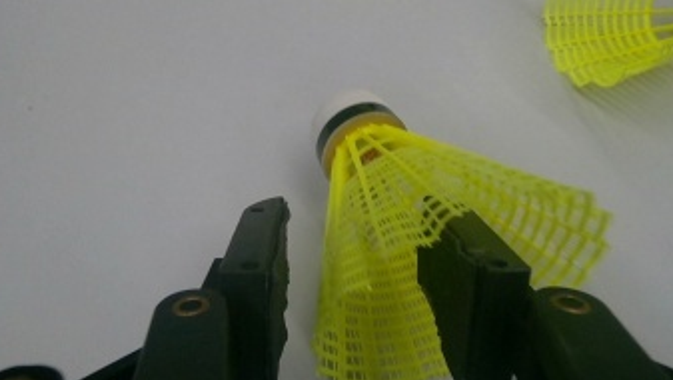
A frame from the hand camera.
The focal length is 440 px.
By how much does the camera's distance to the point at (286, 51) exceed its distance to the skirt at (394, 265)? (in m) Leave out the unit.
0.073
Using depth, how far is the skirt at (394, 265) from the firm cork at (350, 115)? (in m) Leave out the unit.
0.035
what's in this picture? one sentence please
a black gripper is open around a yellow shuttlecock lying on a pale surface, with part of another yellow one in the top right corner.
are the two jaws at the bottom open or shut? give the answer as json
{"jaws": "open"}
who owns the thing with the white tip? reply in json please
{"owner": null, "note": "can't tell from the photo"}
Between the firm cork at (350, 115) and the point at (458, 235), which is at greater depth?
firm cork at (350, 115)
